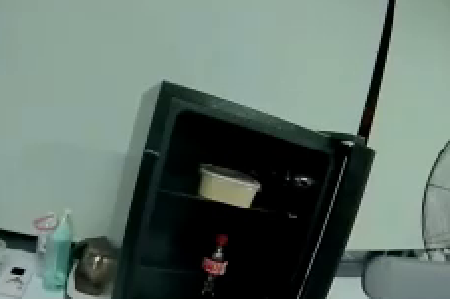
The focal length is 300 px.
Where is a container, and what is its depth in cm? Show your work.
Pixel: (223, 187)
Endpoints: (202, 180), (255, 193)
Span in pixels = sqrt((255 - 202)**2 + (193 - 180)**2) = 55 px
True span ~ 10.3 cm
Depth = focal length * true span / span in pixels = 300 * 10.3 / 55 = 56.2 cm
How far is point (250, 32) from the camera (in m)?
1.050
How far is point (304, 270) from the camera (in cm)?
58.0
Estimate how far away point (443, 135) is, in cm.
160.6
